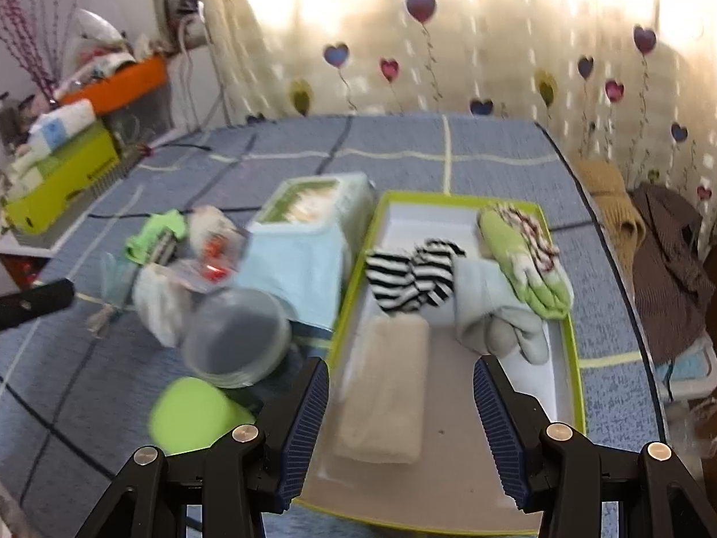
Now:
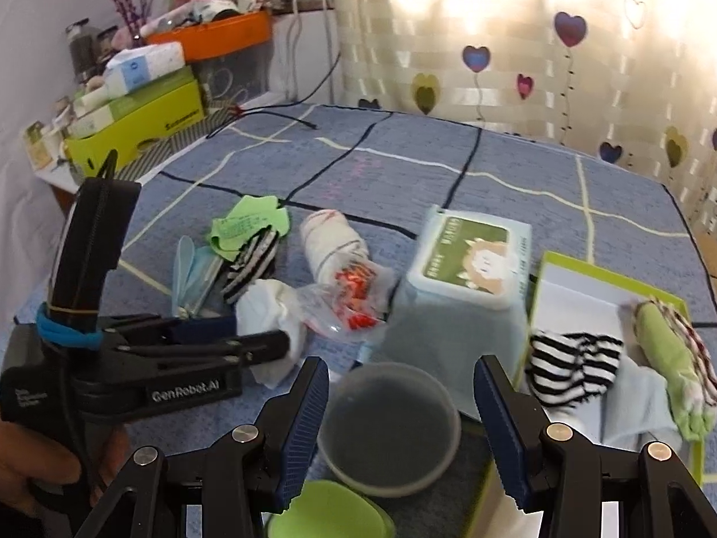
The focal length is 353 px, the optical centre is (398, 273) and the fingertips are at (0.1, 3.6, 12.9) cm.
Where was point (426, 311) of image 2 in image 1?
[262, 250]
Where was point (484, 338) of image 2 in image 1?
[309, 258]
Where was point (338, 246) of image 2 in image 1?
[205, 228]
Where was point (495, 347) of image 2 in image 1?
[318, 263]
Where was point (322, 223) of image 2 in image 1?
[202, 215]
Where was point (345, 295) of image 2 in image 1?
[206, 258]
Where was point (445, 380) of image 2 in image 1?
[282, 299]
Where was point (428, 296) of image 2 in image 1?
[261, 237]
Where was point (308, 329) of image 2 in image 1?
[190, 292]
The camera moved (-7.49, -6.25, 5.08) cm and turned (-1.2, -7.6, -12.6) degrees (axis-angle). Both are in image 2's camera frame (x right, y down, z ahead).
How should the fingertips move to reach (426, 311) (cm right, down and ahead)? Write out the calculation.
Match in image 1: (262, 250)
Lens distortion: too large to triangulate
Depth by eye ~ 19.8 cm
Right of the camera = (x - centre x) * depth / focal length = (426 - 398) * 19.8 / 353 = 1.6 cm
Down from the camera = (y - centre y) * depth / focal length = (311 - 273) * 19.8 / 353 = 2.1 cm
From the fingertips = (right, down, depth) - fingertips = (1.6, 2.1, 19.8) - (0.1, 3.6, 12.9) = (1.5, -1.5, 6.9) cm
Between the fingers? no
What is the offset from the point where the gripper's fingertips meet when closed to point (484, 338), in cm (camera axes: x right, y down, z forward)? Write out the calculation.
Match in image 1: (309, 258)
Lens distortion: small
Without the rotation = (309, 258) rotated by (1.2, 7.6, 12.6) degrees = (363, 237)
Disparity in x = 363 - 484 = -121 px
Pixels from centre = 363 - 398 = -35 px
Depth = (focal length * move right - pixels from centre * move ahead) / disparity = (353 * (-7.49) - (-35) * 5.08) / (-121) = (-2643.97 - (-177.8)) / (-121) = -2466.17 / (-121) = 20.4 cm
Right of the camera ~ 5.1 cm
Down from the camera ~ 3.9 cm
From the fingertips = (right, down, depth) - fingertips = (5.1, 3.9, 20.4) - (0.1, 3.6, 12.9) = (5.0, 0.3, 7.5) cm
Between the fingers? no
